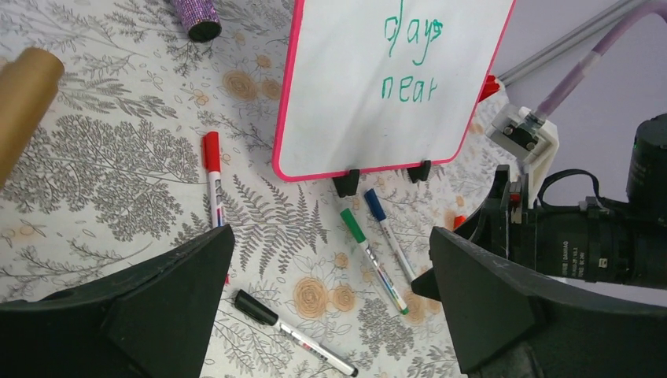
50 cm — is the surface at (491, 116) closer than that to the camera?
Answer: no
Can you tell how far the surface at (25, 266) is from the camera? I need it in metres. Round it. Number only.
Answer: 0.21
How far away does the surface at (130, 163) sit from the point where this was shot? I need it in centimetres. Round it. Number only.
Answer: 27
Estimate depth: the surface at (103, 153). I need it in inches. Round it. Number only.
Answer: 10
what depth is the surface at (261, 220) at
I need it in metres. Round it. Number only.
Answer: 0.33
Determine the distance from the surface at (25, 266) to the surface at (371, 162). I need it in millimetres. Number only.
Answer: 324
